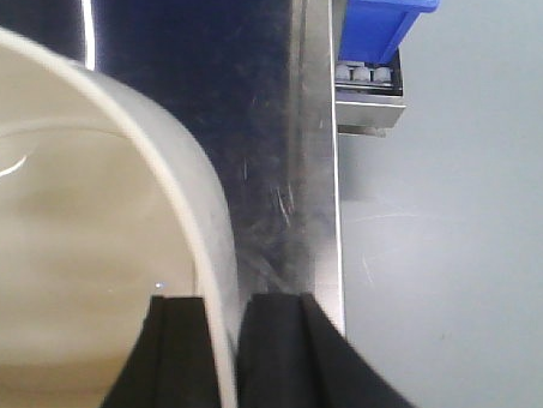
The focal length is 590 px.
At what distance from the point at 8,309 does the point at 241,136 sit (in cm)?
15.7

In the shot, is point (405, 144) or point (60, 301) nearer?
point (60, 301)

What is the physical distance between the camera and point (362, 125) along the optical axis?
101.0cm

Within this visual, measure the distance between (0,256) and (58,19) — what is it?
0.801 ft

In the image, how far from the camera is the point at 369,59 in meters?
1.075

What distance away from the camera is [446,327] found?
1.028 m

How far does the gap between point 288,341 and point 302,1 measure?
0.961 ft

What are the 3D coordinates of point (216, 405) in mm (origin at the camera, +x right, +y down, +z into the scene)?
(-8, 27, 83)

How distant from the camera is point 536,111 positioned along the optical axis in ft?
4.080

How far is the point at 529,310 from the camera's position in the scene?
1.046m

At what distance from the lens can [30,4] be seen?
1.240 ft

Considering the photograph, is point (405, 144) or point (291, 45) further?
point (405, 144)

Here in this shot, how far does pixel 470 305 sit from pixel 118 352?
0.956 metres

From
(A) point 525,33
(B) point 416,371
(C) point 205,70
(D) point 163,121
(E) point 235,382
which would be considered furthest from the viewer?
(A) point 525,33

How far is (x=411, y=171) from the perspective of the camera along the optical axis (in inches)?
44.97

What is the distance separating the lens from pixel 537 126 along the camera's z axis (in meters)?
1.218

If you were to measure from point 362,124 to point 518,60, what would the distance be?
510 millimetres

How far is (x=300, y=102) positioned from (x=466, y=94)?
102.3cm

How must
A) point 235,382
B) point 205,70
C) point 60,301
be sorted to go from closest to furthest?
1. point 235,382
2. point 60,301
3. point 205,70

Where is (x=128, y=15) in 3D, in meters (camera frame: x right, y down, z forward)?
(-0.086, -0.114, 0.351)

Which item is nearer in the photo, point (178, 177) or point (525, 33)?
point (178, 177)

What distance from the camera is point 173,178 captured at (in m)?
0.098

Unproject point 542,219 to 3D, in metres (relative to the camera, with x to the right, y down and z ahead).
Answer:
(0.486, 0.026, 1.117)
